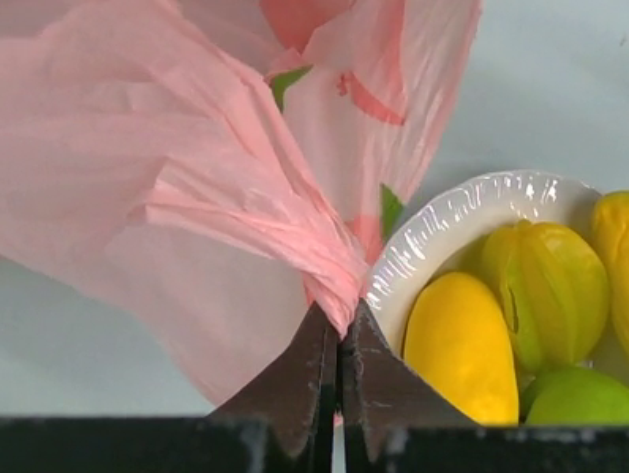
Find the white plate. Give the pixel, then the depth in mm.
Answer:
(467,211), 329 mm

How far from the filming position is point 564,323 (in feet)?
1.004

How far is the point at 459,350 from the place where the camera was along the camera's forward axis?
290mm

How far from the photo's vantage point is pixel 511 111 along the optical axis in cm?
37.0

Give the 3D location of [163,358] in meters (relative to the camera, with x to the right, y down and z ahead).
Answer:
(-0.080, 0.065, 0.330)

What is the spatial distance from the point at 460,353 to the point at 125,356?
0.573ft

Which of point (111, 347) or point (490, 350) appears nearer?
point (490, 350)

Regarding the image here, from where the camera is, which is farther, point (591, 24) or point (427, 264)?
point (591, 24)

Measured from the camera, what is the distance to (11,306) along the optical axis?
32.2 cm

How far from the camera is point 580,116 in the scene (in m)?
0.377

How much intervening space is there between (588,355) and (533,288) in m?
0.052

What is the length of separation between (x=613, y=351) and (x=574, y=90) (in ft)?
0.548

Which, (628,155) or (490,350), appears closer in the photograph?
(490,350)

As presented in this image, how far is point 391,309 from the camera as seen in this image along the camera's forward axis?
1.049ft

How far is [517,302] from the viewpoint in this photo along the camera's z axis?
12.09 inches

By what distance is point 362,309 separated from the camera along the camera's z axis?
13.6cm

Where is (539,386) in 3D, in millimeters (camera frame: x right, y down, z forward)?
(114, 75, 300)

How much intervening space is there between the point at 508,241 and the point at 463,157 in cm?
7.3
